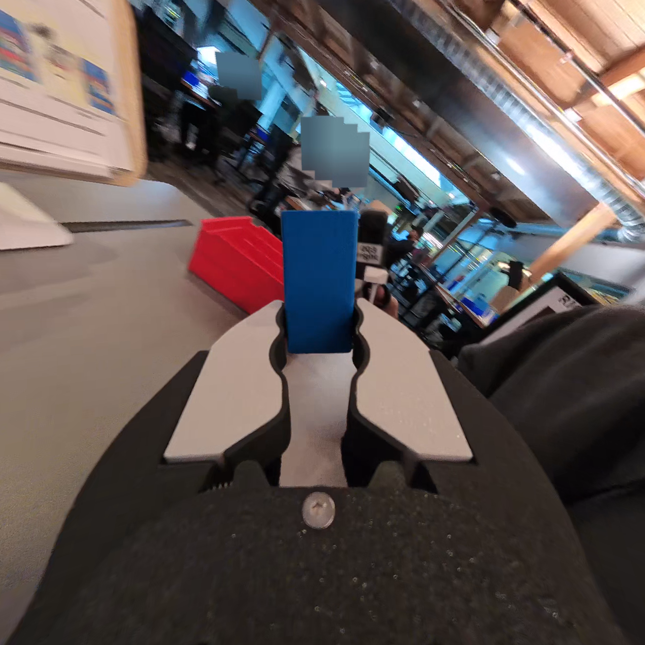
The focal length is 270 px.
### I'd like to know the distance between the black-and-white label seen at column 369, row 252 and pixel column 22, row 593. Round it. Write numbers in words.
Forty-five centimetres

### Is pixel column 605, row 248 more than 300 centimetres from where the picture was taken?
Yes

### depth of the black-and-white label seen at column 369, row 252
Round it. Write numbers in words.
Forty-one centimetres

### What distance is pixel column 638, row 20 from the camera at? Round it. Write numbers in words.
Two hundred twenty-eight centimetres

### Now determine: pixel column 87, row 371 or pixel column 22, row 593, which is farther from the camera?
Pixel column 87, row 371

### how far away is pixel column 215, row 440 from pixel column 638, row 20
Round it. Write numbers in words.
Four hundred thirty-three centimetres

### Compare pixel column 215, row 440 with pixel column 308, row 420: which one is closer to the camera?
Pixel column 215, row 440

